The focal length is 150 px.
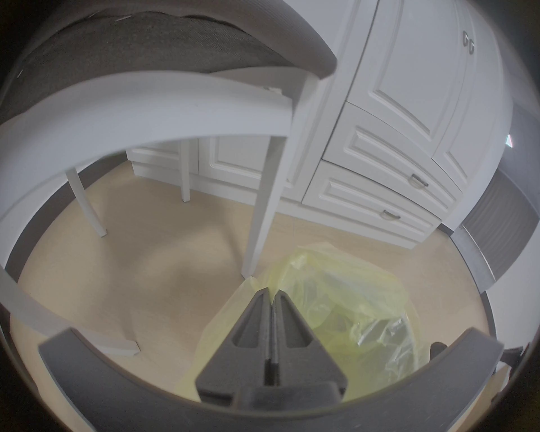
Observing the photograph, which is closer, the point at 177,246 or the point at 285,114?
the point at 285,114

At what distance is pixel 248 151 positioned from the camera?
17.30 inches

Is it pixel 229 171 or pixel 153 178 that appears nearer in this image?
pixel 229 171

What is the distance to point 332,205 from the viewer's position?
1.748 feet

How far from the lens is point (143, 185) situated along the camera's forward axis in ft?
1.697

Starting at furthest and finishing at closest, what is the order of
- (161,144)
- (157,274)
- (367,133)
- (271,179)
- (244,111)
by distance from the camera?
(161,144) → (367,133) → (157,274) → (271,179) → (244,111)

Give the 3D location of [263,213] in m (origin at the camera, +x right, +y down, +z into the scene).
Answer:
(-0.010, -0.005, 0.215)

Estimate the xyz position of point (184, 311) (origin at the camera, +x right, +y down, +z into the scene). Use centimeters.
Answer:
(-19.2, 21.4, 26.4)

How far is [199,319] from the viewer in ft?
0.860

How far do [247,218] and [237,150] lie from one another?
0.240 m

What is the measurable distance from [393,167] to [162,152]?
84.1cm

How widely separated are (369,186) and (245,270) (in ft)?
1.621

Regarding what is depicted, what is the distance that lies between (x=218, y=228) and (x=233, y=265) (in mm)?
144

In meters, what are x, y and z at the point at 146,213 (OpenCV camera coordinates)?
(-0.436, -0.009, 0.421)

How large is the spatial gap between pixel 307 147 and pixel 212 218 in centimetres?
39.0

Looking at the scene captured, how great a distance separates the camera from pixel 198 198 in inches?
21.49

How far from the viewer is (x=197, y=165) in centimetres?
48.6

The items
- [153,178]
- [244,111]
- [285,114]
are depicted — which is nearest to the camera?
[244,111]

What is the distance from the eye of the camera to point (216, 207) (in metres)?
0.536

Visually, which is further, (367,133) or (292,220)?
(292,220)

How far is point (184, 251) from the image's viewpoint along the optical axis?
0.373m

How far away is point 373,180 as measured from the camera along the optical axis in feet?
1.433
